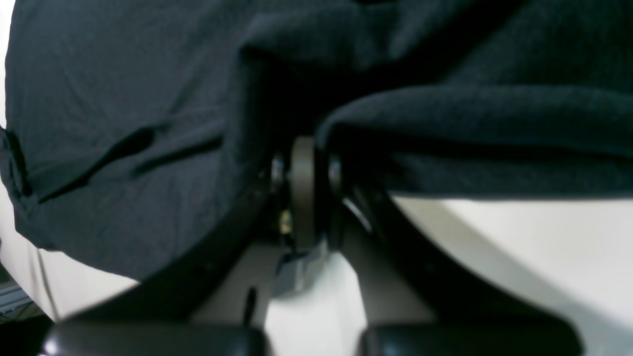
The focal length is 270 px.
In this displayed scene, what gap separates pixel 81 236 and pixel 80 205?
2.9 cm

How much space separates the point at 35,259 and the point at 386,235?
446 millimetres

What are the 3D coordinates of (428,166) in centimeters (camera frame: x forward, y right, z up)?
(9.9, 4.1, 0.4)

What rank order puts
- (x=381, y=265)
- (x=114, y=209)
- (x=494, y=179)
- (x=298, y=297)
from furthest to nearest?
(x=114, y=209), (x=298, y=297), (x=494, y=179), (x=381, y=265)

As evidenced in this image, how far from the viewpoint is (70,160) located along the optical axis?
0.23 m

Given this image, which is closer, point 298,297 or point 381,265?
point 381,265

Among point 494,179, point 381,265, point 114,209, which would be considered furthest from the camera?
point 114,209

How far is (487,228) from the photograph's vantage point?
96 mm

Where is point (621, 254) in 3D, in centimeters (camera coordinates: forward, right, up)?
(7.9, 9.1, -2.3)

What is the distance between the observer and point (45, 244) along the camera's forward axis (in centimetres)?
28.7

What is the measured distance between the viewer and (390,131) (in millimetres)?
99

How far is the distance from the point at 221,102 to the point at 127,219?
0.13m

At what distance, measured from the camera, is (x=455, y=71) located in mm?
97

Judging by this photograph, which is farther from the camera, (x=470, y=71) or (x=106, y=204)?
(x=106, y=204)

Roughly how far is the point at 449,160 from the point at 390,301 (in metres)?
0.06

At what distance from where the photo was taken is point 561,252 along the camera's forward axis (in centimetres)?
8.7

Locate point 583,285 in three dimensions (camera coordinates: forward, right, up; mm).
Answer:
(85, 85, -34)

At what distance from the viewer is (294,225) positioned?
0.10 metres

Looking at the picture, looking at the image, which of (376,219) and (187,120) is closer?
(376,219)

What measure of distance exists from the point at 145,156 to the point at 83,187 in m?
0.10

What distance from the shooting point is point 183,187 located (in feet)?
0.56

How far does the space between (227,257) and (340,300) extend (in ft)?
0.28

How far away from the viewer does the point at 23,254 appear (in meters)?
0.34
